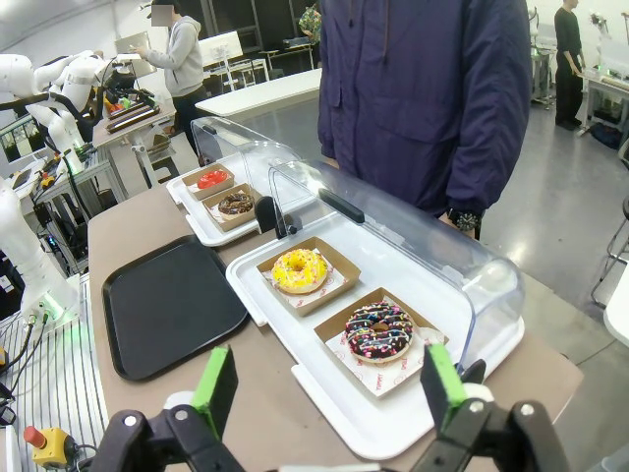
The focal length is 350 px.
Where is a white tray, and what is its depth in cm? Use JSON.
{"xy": [378, 428], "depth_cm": 38.3}
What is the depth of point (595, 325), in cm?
117.6
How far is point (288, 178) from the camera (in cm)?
54.7
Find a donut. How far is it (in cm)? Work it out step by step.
Position in the image: (378, 329)
Edge pixels: (348, 341), (411, 323)
Apparent span = √((411 - 348)² + (341 - 323)²) = 66 px
Real span ≈ 8.9 cm
Distance from the camera = focal length × real span / apparent span = 350 × 8.9 / 66 = 47.2 cm
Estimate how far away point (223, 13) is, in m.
4.299
